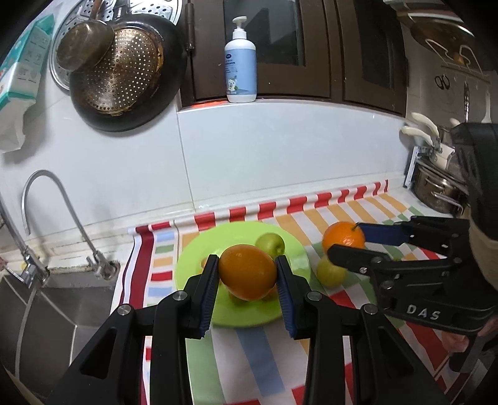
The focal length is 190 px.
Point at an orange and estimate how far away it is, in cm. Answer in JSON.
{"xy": [247, 272], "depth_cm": 9.9}
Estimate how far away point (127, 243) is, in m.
0.38
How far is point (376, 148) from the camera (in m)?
0.44
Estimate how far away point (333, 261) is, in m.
0.14
